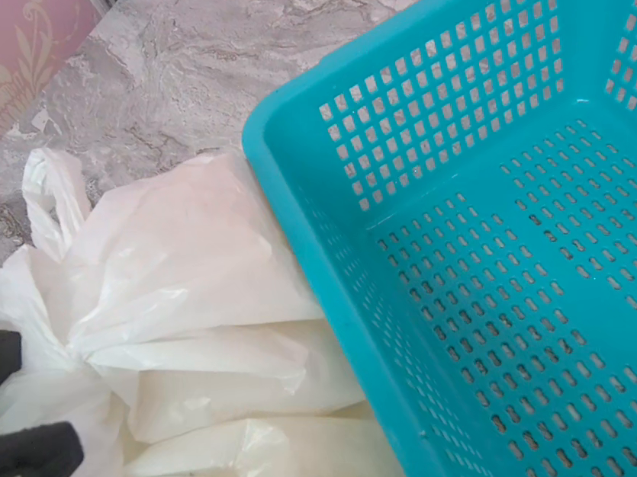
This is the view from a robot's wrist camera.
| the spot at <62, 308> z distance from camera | 8 inches |
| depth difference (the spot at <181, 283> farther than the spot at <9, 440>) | 2 inches |
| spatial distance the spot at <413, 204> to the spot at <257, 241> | 6 inches |
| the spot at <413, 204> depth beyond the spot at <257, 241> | 5 inches |
